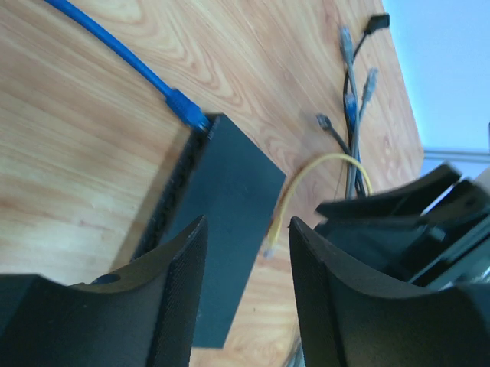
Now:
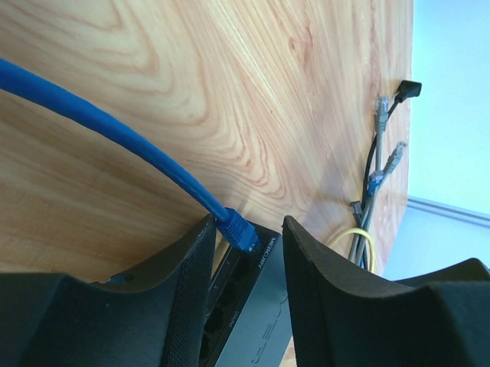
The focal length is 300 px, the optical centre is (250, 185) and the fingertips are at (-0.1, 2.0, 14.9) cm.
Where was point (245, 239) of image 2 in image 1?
[192, 115]
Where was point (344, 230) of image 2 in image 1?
[327, 153]
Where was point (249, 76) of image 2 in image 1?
out of view
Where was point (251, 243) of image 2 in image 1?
[200, 121]
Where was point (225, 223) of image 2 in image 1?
[170, 97]
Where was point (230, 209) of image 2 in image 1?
[175, 89]
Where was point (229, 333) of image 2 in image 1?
[188, 185]
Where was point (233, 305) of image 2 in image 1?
[192, 167]
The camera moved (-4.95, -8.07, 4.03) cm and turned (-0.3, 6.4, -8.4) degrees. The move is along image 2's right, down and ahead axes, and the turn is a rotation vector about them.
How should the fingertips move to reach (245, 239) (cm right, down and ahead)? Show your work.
Match in image 1: (192, 115)
Lens distortion: small
With the camera's turn undone = (192, 115) rotated by (0.3, -6.4, 8.4) degrees = (168, 101)
Disparity in y = 101 - 239 = -138 px
Pixels from centre = 101 - 185 = -84 px
Depth = (focal length · move down - pixels from centre · move ahead) / disparity = (300 · (-8.07) - (-84) · 4.03) / (-138) = (-2421 - (-338.52)) / (-138) = -2082.48 / (-138) = 15.1 cm
Right of the camera = (x - centre x) · depth / focal length = (245 - 250) · 15.1 / 300 = -0.3 cm
Down from the camera = (y - centre y) · depth / focal length = (239 - 185) · 15.1 / 300 = 2.7 cm
Offset = (right, down, depth) - fingertips = (-0.3, 2.7, 15.1) - (-0.1, 2.0, 14.9) = (-0.2, 0.7, 0.2) cm
Between the fingers? yes
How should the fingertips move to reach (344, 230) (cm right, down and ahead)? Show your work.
Match in image 1: (327, 153)
Lens distortion: small
With the camera's turn undone = (327, 153) rotated by (0.3, -6.4, 8.4) degrees = (296, 161)
Disparity in y = 161 - 230 = -69 px
Pixels from centre = 161 - 185 = -24 px
Depth = (focal length · move down - pixels from centre · move ahead) / disparity = (300 · (-8.07) - (-24) · 4.03) / (-69) = (-2421 - (-96.72)) / (-69) = -2324.28 / (-69) = 33.7 cm
Right of the camera ≈ 10.7 cm
Down from the camera ≈ 5.1 cm
Offset = (right, down, depth) - fingertips = (10.7, 5.1, 33.7) - (-0.1, 2.0, 14.9) = (10.8, 3.1, 18.8) cm
Between the fingers? no
